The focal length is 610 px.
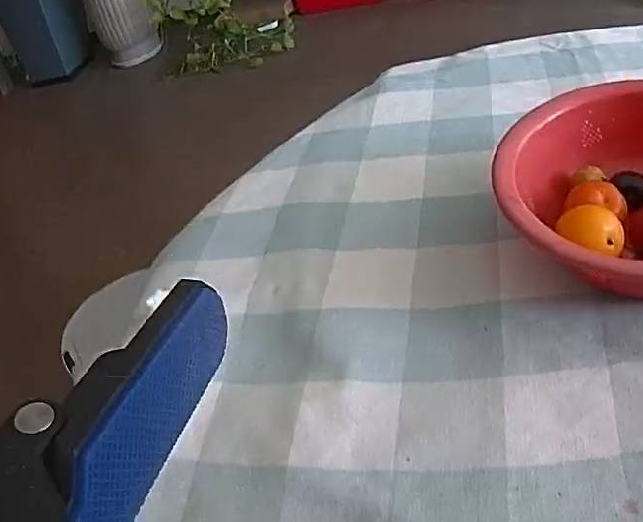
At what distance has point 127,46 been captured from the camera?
7.298 ft

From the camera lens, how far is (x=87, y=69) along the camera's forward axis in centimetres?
242.4

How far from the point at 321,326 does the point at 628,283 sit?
0.585ft

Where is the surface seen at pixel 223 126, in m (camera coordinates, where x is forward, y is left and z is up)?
(1.711, 0.289, 0.373)

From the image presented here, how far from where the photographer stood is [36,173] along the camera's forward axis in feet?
6.018

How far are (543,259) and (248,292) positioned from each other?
0.632ft

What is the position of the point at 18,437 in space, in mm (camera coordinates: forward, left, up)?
(78, 45, -27)

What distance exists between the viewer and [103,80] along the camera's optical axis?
2.265 m

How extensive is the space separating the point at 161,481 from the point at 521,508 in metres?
0.186

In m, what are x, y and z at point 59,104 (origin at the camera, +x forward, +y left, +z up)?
(2.214, 1.070, 0.546)

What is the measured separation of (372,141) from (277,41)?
1.614 m

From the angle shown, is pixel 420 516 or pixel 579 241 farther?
pixel 579 241

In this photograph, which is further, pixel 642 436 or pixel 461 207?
pixel 461 207

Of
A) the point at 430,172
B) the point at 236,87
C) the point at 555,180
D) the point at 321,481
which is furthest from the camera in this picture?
the point at 236,87

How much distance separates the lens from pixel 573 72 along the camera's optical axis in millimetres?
511

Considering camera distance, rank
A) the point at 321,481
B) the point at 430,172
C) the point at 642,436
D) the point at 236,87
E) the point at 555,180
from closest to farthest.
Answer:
the point at 642,436 → the point at 321,481 → the point at 555,180 → the point at 430,172 → the point at 236,87

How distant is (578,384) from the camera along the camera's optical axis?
0.952ft

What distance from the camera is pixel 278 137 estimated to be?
1578 mm

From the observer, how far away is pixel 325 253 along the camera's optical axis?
0.417 m

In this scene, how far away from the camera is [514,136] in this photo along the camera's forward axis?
1.202 feet

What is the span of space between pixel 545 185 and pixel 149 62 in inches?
85.58

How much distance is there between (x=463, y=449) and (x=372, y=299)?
120 mm

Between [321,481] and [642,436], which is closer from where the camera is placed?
[642,436]
